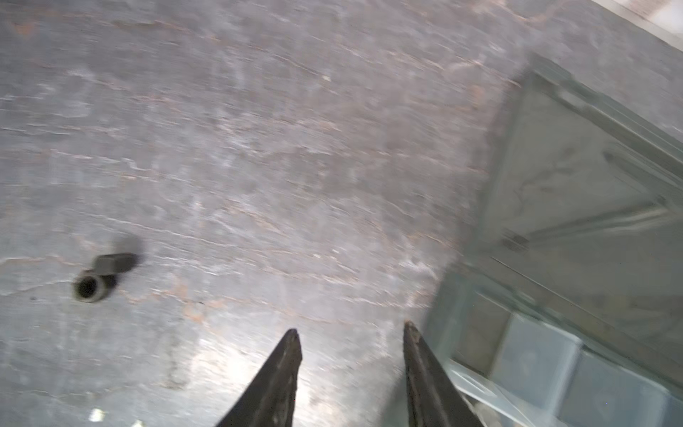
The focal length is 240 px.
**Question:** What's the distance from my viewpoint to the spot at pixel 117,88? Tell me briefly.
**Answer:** The depth is 198 mm.

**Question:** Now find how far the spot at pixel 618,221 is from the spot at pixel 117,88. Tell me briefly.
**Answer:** I'd say 466 mm.

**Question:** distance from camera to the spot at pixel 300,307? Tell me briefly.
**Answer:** Close to 199 mm.

